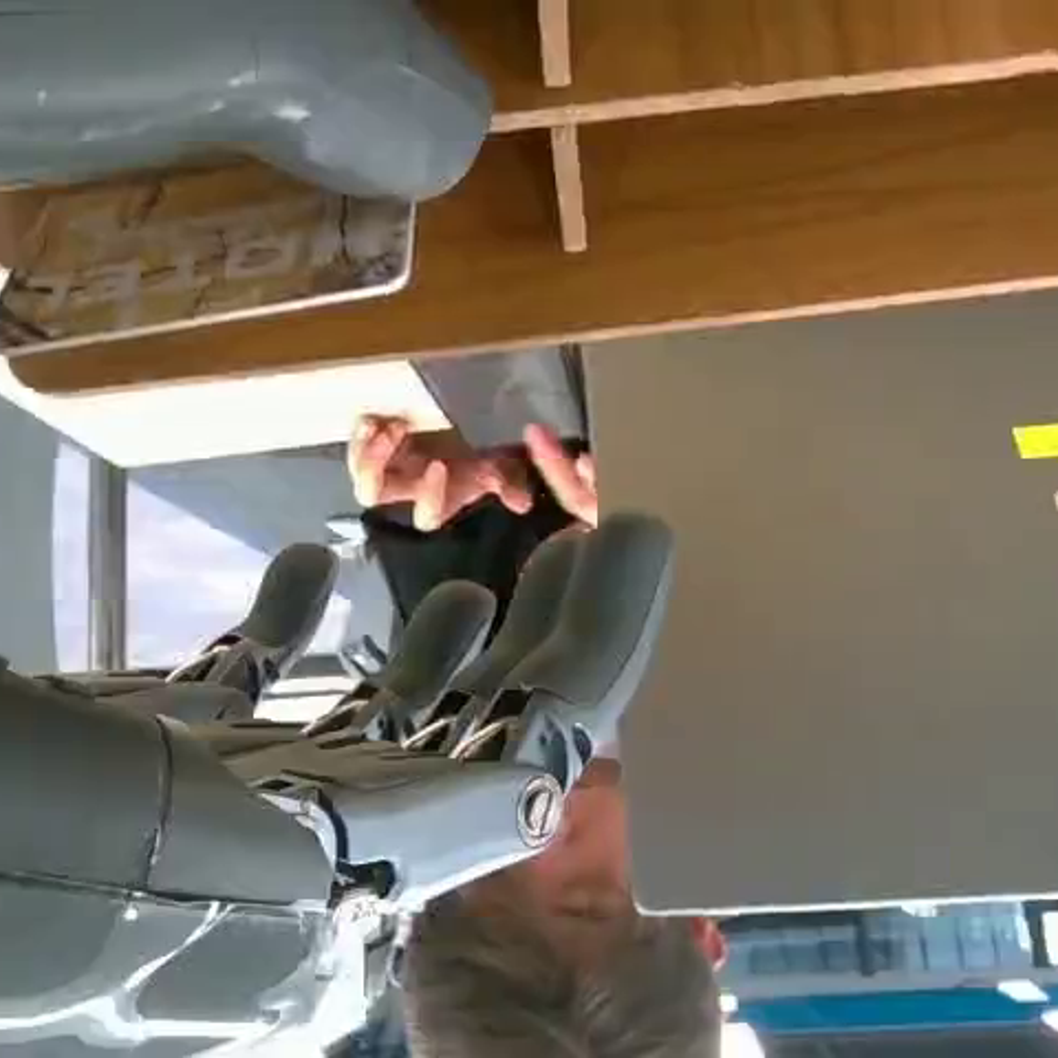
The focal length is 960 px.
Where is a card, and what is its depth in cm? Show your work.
Location: (192, 254)
Endpoints: (6, 271), (416, 211)
Size in pixels = sqrt((416 - 6)^2 + (271 - 211)^2) = 414 px
Actual size ≈ 5.5 cm
Depth = focal length * actual size / size in pixels = 960 * 5.5 / 414 = 12.8 cm
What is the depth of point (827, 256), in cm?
14.4
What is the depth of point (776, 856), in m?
0.281
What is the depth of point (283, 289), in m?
0.109
